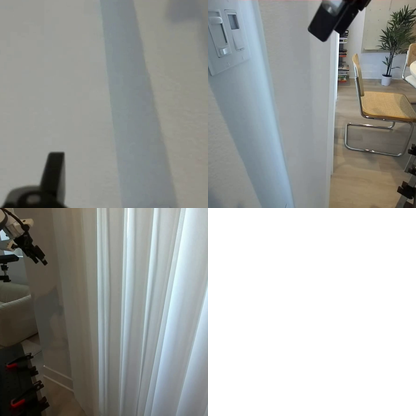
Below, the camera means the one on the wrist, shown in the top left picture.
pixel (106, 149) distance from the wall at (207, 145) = 107 mm.
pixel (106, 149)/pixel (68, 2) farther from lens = Pixel (68, 2).
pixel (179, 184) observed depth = 339 mm.
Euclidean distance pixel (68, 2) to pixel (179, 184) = 355 mm.
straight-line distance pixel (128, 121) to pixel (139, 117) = 13 mm.
